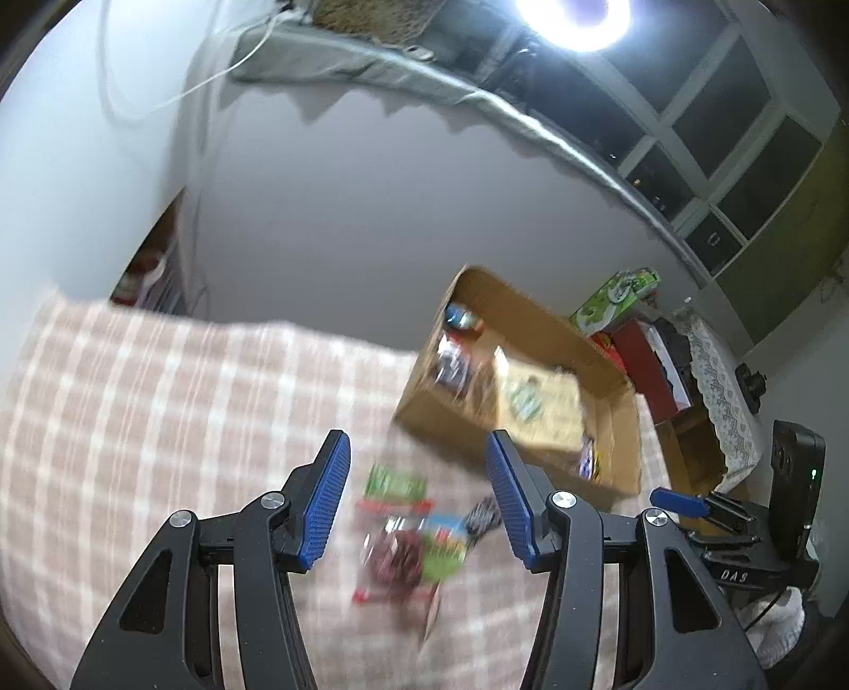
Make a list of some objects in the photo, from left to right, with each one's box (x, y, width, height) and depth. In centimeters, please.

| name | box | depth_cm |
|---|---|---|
| green snack packet | [363, 464, 64, 40] | 22.6 |
| cardboard box | [395, 266, 245, 244] | 23.0 |
| clear plastic snack bag | [434, 332, 36, 66] | 27.8 |

